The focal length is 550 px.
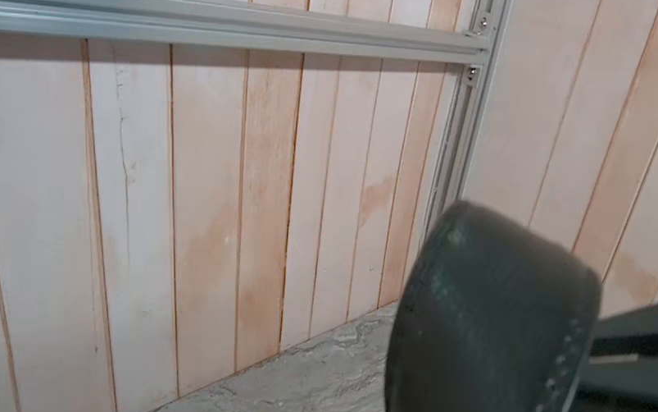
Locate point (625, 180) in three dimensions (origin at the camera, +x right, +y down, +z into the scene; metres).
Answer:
(0.370, -0.031, 0.637)

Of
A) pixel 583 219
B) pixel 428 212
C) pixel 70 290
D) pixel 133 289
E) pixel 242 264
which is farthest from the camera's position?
pixel 428 212

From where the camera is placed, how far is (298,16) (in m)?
0.520

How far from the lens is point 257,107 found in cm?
56.3

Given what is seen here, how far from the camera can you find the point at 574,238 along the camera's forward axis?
692mm

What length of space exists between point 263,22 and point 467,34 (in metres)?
0.317

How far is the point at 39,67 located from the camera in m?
0.437

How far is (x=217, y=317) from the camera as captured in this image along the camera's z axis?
0.613m

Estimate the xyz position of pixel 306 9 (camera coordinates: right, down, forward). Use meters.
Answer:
(-0.016, -0.171, 0.560)

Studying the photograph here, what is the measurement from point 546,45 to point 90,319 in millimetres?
585

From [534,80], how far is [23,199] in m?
0.568

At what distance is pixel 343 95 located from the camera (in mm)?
626

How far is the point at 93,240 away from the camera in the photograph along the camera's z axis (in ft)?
1.640

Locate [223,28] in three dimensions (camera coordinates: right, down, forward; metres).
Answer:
(-0.078, -0.130, 0.484)

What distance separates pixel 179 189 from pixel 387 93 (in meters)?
0.265

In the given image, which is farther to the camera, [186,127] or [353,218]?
[353,218]

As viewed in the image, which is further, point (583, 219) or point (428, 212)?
point (428, 212)

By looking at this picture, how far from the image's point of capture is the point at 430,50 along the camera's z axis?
2.144 ft

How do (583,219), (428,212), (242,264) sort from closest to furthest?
(242,264)
(583,219)
(428,212)

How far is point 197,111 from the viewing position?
0.524 metres

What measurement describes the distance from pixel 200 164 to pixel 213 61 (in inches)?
3.40

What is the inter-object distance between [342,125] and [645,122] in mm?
361

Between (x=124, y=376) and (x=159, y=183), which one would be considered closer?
(x=159, y=183)
